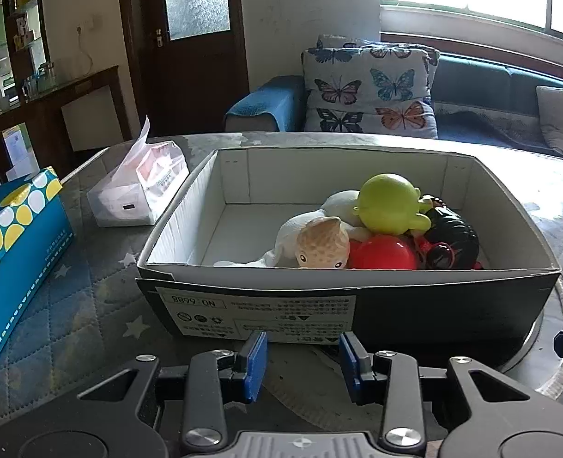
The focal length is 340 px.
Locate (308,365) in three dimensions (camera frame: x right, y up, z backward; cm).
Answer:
(1.7, -9.1, -21.5)

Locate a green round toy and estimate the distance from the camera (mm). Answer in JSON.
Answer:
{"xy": [387, 204], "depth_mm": 244}

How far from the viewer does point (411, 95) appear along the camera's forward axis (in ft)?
4.624

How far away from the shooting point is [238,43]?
181.9 centimetres

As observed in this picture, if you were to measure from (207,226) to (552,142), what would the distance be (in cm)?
186.7

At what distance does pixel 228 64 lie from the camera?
2.060 m

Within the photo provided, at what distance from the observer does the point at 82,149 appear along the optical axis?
96.05 inches

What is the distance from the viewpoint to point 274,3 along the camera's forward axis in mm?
1645

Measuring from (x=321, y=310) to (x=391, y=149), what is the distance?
20.9 cm

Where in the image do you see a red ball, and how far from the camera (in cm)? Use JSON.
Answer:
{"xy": [382, 254], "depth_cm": 23.2}

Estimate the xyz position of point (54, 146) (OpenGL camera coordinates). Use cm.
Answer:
(-189.1, 71.5, -235.0)

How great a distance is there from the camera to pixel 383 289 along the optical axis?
0.176m

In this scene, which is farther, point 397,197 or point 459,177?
point 459,177

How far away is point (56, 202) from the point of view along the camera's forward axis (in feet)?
1.083

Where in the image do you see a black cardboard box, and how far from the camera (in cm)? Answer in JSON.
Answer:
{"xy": [439, 306], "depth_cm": 18.3}

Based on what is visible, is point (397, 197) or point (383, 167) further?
point (383, 167)

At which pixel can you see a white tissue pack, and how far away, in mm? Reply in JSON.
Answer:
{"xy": [139, 189], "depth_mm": 348}

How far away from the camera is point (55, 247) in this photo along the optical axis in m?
0.331

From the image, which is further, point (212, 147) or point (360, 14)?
point (360, 14)

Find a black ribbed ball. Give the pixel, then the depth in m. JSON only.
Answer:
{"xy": [451, 238], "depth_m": 0.240}

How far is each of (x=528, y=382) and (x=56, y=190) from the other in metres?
0.475

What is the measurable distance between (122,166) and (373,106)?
1.325m
